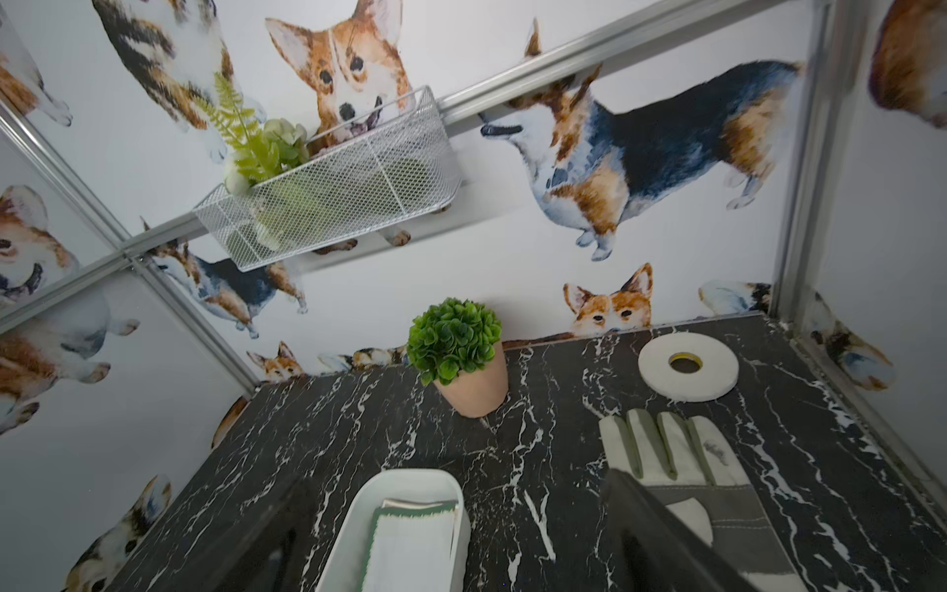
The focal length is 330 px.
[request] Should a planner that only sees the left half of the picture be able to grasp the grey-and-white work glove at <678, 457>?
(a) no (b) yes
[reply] (a) no
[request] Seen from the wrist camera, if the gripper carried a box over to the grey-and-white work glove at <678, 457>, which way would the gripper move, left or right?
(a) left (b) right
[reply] (b) right
